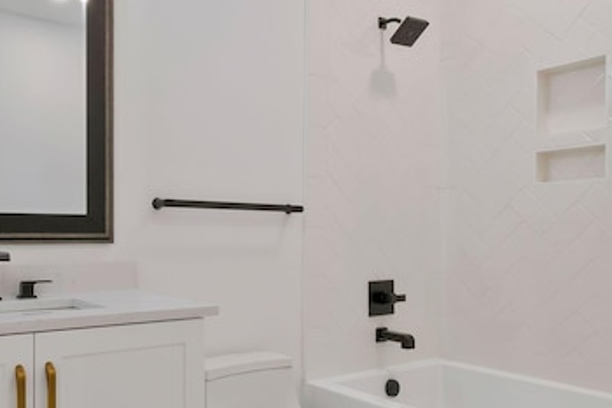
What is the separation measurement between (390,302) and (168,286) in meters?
1.06

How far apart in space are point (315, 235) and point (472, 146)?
36.7 inches

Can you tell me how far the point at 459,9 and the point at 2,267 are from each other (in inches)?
92.7

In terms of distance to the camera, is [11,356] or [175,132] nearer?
[11,356]

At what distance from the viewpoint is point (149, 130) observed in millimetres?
1998

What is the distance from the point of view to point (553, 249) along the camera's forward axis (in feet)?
8.32

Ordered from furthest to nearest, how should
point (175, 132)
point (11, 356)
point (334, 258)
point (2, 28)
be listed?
1. point (334, 258)
2. point (175, 132)
3. point (2, 28)
4. point (11, 356)

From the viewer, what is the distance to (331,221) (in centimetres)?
252

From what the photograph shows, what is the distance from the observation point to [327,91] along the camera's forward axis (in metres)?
2.53

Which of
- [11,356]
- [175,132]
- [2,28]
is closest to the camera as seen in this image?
[11,356]

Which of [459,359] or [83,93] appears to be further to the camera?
[459,359]

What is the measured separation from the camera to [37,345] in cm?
128

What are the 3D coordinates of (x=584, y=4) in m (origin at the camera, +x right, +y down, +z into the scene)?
(1.09, -0.78, 2.49)

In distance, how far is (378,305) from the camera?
2631mm

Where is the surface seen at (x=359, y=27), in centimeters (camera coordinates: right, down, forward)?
(23, -77, 267)

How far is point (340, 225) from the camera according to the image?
255cm

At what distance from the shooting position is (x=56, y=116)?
5.93 ft

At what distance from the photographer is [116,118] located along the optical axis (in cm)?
193

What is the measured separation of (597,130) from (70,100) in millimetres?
1970

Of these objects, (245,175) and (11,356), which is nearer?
(11,356)

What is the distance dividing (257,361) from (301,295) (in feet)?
1.39

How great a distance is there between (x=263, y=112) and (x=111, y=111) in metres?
0.63

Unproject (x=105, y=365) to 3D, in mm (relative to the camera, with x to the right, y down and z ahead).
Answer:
(-492, 395, 1385)
